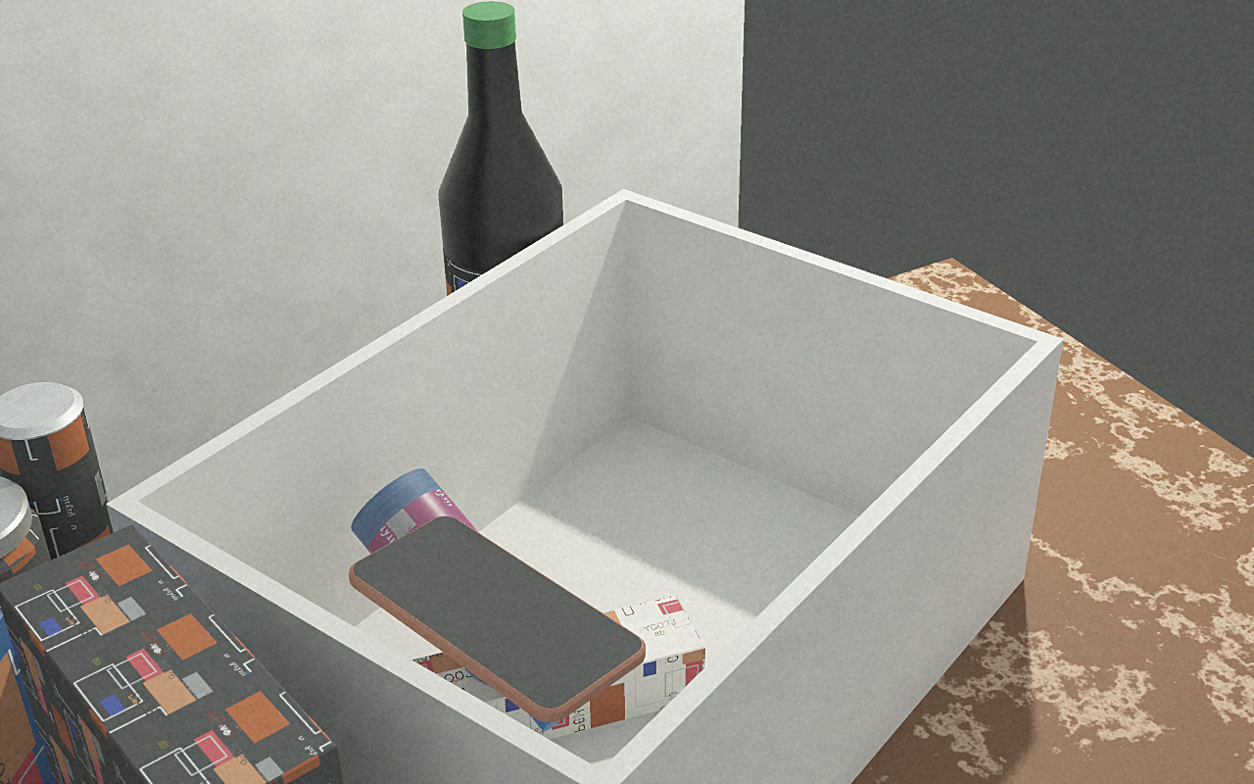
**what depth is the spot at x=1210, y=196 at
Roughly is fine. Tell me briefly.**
The z-distance from the camera to the spot at x=1210, y=196 is 2982mm.

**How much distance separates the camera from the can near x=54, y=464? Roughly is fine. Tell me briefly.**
Along the camera's viewing axis, the can near x=54, y=464 is 884mm out.

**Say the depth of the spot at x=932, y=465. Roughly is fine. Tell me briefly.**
The z-distance from the camera to the spot at x=932, y=465 is 772mm.

